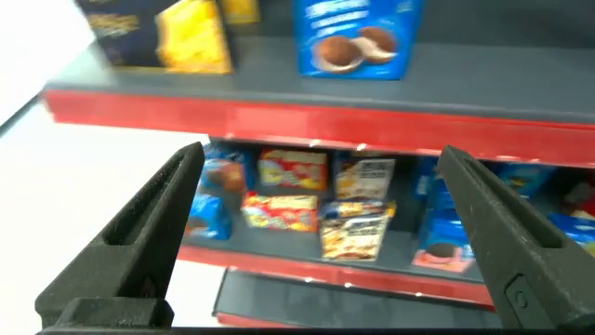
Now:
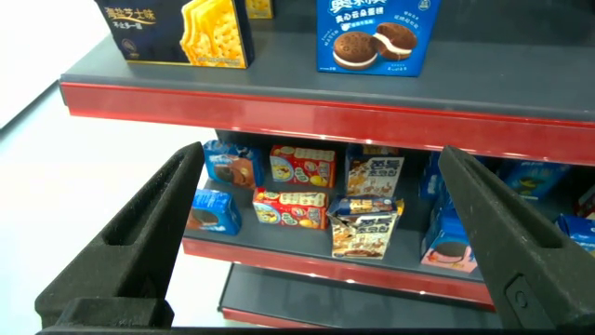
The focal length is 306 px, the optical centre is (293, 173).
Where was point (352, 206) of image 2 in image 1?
[343, 208]
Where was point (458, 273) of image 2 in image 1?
[450, 273]
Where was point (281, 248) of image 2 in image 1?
[273, 252]
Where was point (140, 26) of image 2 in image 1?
[125, 31]
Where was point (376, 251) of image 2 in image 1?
[369, 253]
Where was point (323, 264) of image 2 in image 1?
[318, 268]
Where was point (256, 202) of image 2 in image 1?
[247, 206]
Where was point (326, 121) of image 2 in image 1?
[316, 126]
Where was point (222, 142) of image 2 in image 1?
[213, 146]
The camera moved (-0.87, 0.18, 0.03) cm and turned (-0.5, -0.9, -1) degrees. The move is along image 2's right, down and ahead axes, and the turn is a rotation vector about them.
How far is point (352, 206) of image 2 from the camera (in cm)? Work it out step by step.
Match in image 1: (343, 208)
Lens distortion: small
Without the rotation = (343, 208) rotated by (0.5, 0.9, 1) degrees = (347, 206)
Shift in x = 347 - 352 = -5 px, too small to triangulate
Depth: about 51.1 cm
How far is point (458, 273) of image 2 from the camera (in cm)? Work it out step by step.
Match in image 1: (450, 273)
Lens distortion: small
Without the rotation = (450, 273) rotated by (0.5, 0.9, 1) degrees = (454, 274)
Shift in x = 454 - 458 = -4 px, too small to triangulate
Depth: about 55.2 cm
